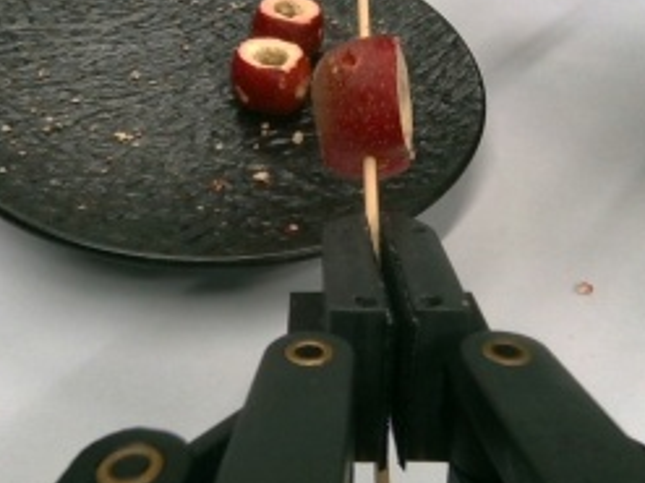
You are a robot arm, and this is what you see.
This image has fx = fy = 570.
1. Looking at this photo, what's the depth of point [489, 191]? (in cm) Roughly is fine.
22 centimeters.
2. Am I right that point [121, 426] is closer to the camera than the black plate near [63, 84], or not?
Yep.
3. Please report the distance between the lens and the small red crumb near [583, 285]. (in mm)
195 millimeters.
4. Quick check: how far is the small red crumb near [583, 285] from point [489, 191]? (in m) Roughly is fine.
0.05 meters.
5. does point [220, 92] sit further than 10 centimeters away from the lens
Yep.
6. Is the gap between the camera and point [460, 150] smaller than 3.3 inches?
Nope.
